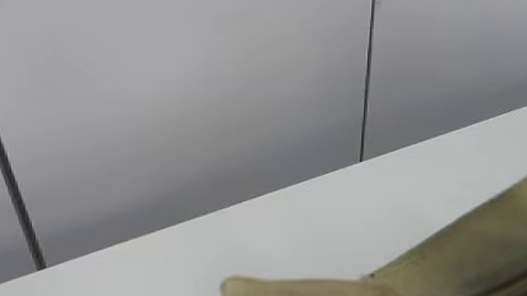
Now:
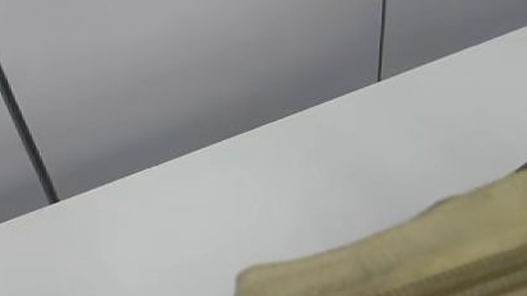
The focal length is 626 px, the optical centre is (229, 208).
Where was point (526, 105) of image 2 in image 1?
[498, 192]
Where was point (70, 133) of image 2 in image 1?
[61, 200]
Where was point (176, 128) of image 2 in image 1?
[165, 198]
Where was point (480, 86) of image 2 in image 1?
[455, 171]
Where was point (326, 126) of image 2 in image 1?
[308, 204]
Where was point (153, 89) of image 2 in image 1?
[144, 161]
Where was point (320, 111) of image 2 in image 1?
[304, 189]
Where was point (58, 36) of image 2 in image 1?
[56, 109]
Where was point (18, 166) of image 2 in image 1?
[8, 230]
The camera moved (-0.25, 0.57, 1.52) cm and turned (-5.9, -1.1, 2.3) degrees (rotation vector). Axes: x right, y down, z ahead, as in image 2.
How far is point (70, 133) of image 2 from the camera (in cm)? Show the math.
Same point in image 1: (61, 200)
Lens distortion: small
Corrected for the turn = (61, 200) rotated by (5.9, 1.1, -2.3) degrees = (71, 142)
Parallax in y = 142 - 133 = 9 px, too small to triangulate
Estimated depth ≈ 52.8 cm
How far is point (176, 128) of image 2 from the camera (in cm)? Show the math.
Same point in image 1: (165, 198)
Lens distortion: small
Corrected for the turn = (165, 198) rotated by (5.9, 1.1, -2.3) degrees = (175, 136)
Parallax in y = 136 - 128 = 8 px, too small to triangulate
Estimated depth ≈ 57.2 cm
